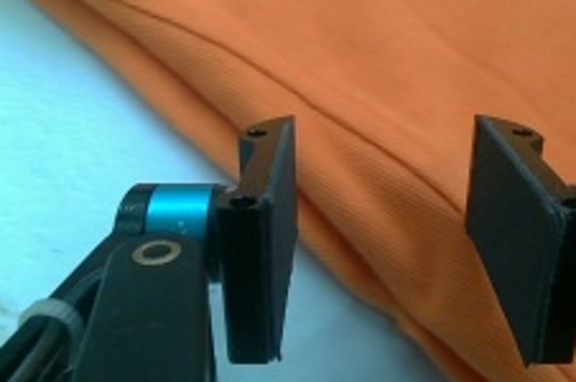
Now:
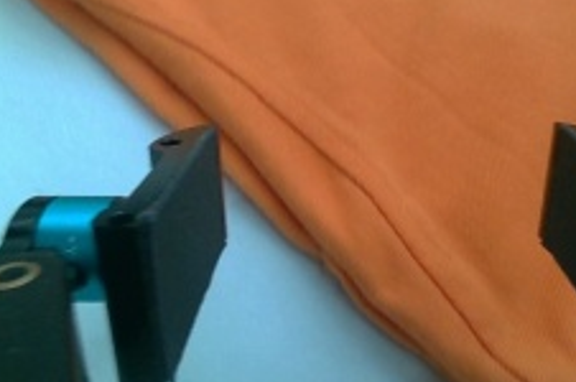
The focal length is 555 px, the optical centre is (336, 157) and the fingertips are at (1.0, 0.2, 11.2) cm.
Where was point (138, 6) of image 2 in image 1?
out of view
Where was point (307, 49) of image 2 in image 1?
[355, 38]
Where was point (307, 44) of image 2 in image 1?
[354, 31]
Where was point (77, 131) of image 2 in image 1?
[83, 155]
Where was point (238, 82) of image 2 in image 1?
[274, 83]
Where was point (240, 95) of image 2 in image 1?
[279, 99]
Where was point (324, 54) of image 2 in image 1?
[377, 43]
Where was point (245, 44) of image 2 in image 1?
[280, 35]
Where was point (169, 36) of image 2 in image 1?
[185, 31]
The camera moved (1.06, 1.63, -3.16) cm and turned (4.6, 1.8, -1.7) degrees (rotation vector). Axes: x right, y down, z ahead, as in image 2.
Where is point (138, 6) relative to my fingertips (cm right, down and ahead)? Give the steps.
Same point in image 1: out of view, so can't triangulate
Depth ≈ 17.8 cm
Right of the camera = (x - centre x) * depth / focal length = (138 - 336) * 17.8 / 555 = -6.4 cm
Down from the camera = (y - centre y) * depth / focal length = (6 - 157) * 17.8 / 555 = -4.8 cm
Offset = (right, down, depth) - fingertips = (-6.4, -4.8, 17.8) - (1.0, 0.2, 11.2) = (-7.4, -5.0, 6.6) cm
If I closed now, would that point be between the fingertips? no
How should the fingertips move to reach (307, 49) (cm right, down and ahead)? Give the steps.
Same point in image 1: (355, 38)
Lens distortion: small
Corrected for the turn = (355, 38) rotated by (-4.6, -1.8, 1.7) degrees = (340, 84)
Parallax in y = 84 - 49 = 35 px
Pixels from centre = 84 - 157 = -73 px
Depth = (focal length * move down - pixels from centre * move ahead) / parallax = (555 * 1.63 - (-73) * (-3.16)) / 35 = (904.65 - 230.68) / 35 = 673.97 / 35 = 19.3 cm
Right of the camera = (x - centre x) * depth / focal length = (307 - 336) * 19.3 / 555 = -1.0 cm
Down from the camera = (y - centre y) * depth / focal length = (49 - 157) * 19.3 / 555 = -3.8 cm
Offset = (right, down, depth) - fingertips = (-1.0, -3.8, 19.3) - (1.0, 0.2, 11.2) = (-2.0, -4.0, 8.1) cm
If I closed now, would that point be between the fingertips? no
